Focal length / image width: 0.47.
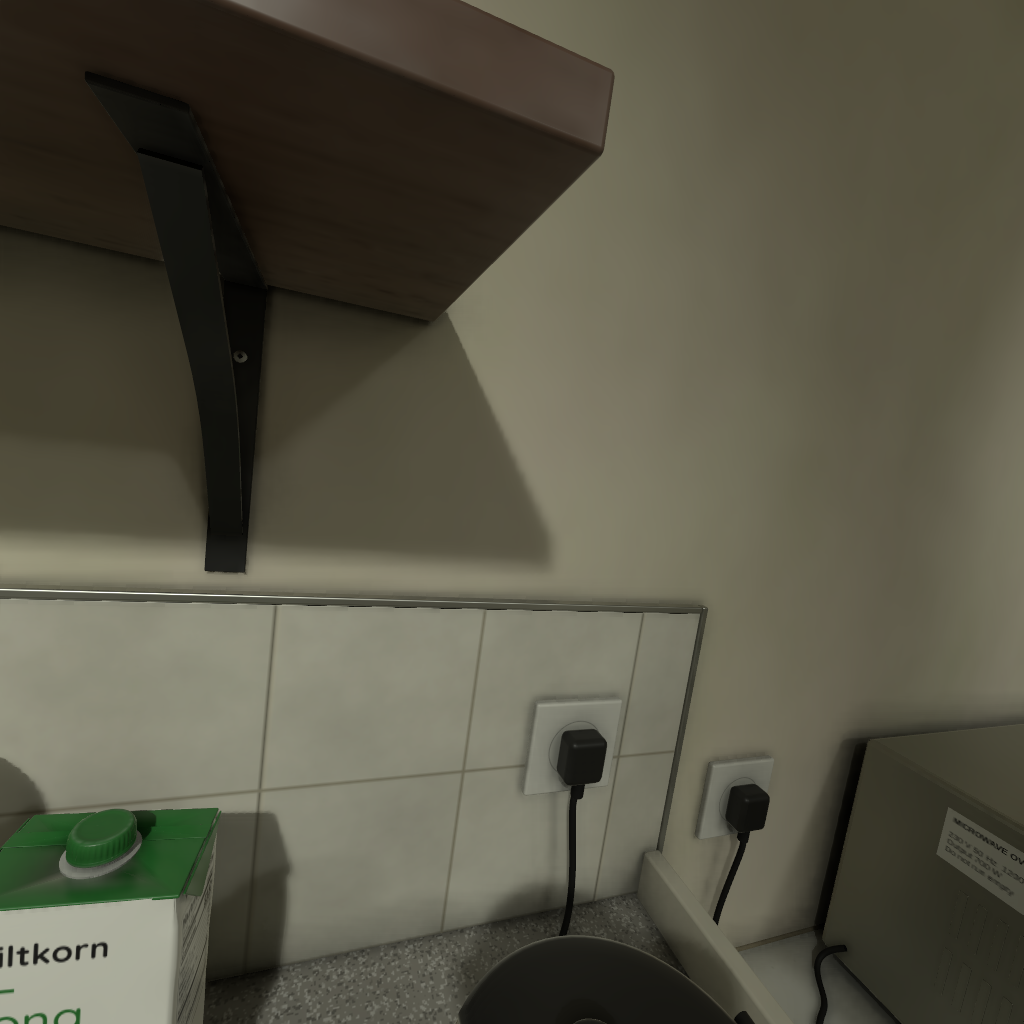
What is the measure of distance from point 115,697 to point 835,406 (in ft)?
2.10

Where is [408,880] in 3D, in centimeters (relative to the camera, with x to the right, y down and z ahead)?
(-8.5, 30.2, 41.6)

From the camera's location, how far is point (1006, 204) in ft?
1.77

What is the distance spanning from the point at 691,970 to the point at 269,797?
0.38m

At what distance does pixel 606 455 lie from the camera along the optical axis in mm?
425

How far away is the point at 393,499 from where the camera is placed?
37.2 cm

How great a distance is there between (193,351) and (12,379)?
0.14 meters

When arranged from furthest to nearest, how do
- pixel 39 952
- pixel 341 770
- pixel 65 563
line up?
pixel 341 770, pixel 65 563, pixel 39 952

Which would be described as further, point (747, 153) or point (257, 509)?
point (747, 153)

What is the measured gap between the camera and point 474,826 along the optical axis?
1.407 feet

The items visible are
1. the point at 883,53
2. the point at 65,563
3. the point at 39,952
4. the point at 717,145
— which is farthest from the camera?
the point at 883,53

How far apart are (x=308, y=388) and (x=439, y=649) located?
8.37 inches

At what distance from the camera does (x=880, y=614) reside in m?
0.57

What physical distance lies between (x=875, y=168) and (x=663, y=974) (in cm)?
63.8

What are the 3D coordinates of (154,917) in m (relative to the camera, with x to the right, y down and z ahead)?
(-0.165, 0.187, 0.234)

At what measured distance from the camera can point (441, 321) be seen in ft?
1.19

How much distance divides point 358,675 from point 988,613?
77.0cm

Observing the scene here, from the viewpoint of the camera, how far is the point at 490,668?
0.41 metres

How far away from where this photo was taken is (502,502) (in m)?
0.40

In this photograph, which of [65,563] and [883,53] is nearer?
[65,563]

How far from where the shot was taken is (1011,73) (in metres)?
0.51

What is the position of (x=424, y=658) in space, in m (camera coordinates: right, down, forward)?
(-0.067, 0.113, 0.390)

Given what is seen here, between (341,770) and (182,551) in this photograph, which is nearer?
(182,551)
